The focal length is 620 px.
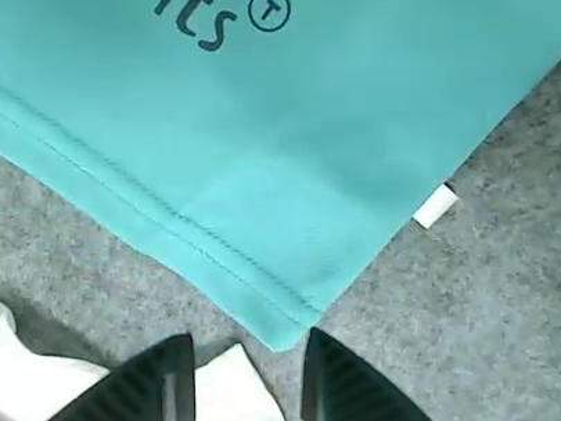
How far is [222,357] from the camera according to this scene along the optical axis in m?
0.209

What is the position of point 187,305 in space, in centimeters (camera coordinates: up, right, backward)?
(-3.2, -3.1, -20.9)

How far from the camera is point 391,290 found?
0.210 meters

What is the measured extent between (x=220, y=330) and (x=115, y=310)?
3.7 cm

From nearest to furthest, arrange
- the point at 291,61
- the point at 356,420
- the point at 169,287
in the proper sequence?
the point at 356,420 → the point at 291,61 → the point at 169,287

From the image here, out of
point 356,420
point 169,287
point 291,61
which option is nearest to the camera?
point 356,420

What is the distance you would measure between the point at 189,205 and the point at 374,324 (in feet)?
0.246

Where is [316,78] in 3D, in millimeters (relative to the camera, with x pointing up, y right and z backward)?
(39, 10, -188)

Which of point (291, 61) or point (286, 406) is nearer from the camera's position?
point (291, 61)

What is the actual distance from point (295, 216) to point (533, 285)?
8.2 centimetres

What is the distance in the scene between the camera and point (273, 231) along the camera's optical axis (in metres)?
0.202

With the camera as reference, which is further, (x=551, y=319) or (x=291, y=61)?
(x=551, y=319)

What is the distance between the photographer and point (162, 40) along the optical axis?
18.3 cm

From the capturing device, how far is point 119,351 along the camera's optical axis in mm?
214

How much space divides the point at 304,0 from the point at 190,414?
119 millimetres

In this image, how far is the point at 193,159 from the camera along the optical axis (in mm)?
194

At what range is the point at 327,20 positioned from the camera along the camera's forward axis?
183 mm

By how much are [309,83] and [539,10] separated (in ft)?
0.217

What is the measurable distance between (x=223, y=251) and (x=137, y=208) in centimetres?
3.1

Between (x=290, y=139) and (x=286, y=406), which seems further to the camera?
(x=286, y=406)

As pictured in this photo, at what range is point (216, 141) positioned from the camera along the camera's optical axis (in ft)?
0.633

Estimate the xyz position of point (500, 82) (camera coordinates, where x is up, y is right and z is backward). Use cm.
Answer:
(3.7, 6.4, -19.1)

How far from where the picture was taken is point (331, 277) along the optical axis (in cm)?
20.7
